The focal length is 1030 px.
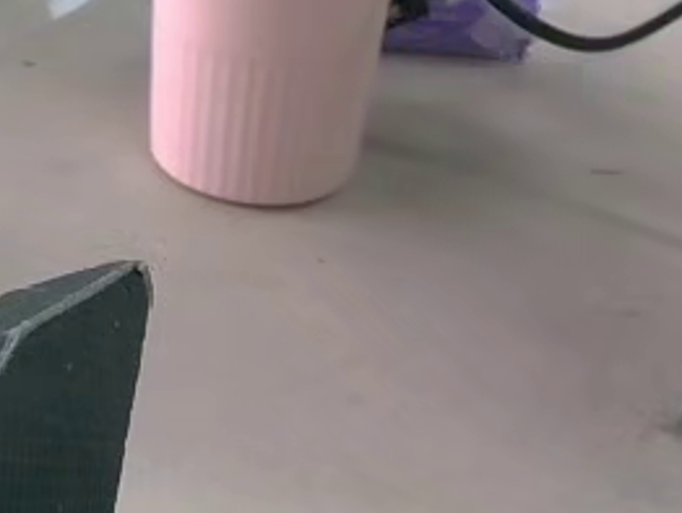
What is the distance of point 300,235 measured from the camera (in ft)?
1.152

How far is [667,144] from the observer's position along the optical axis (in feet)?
1.485

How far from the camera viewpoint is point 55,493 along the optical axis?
8.0cm

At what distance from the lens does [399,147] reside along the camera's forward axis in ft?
1.351

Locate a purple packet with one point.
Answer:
(472, 22)

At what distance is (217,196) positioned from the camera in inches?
14.12

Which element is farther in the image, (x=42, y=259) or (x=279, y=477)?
(x=42, y=259)

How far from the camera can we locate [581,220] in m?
0.386

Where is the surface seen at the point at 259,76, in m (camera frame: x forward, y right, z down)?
(0.341, -0.026, -0.059)

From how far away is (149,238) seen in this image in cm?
33.7

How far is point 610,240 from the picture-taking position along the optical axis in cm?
37.6

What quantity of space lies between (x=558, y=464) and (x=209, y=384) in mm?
96

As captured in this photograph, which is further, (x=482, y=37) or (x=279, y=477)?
(x=482, y=37)

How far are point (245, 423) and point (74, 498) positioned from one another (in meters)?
0.190

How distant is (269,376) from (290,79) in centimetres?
10.6

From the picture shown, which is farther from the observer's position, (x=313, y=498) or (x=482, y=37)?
(x=482, y=37)

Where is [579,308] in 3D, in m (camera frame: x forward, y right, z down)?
(0.338, 0.079, 0.017)

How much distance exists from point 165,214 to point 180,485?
4.81 inches
